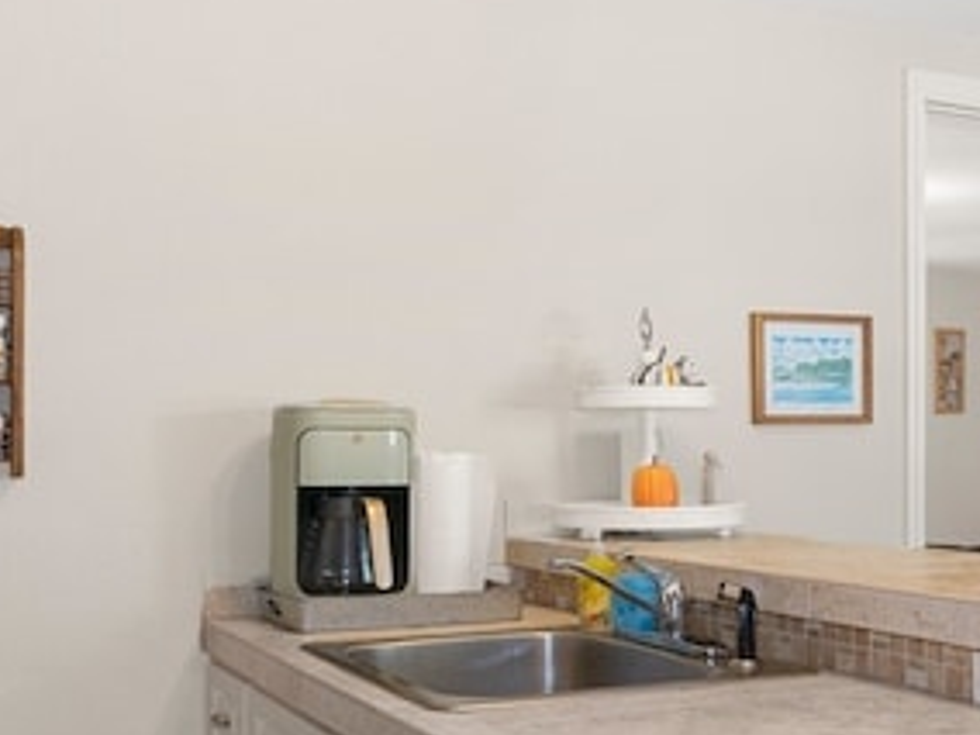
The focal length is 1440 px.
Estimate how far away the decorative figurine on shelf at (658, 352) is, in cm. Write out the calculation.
Edges: (647, 307), (647, 386)
Actual size ≈ 17.6 cm
Apparent size = 386 - 307 = 79 px
Distance = focal length · actual size / apparent size = 1440 · 17.6 / 79 = 320.8 cm
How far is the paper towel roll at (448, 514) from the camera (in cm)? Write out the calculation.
Edges: (455, 451), (452, 594)
Actual size ≈ 27.9 cm
Apparent size = √((455 - 452)² + (594 - 451)²) = 143 px
Distance = focal length · actual size / apparent size = 1440 · 27.9 / 143 = 281.0 cm
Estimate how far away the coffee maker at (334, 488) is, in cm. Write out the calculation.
Edges: (343, 402), (343, 599)
Actual size ≈ 37.1 cm
Apparent size = 599 - 402 = 197 px
Distance = focal length · actual size / apparent size = 1440 · 37.1 / 197 = 271.2 cm
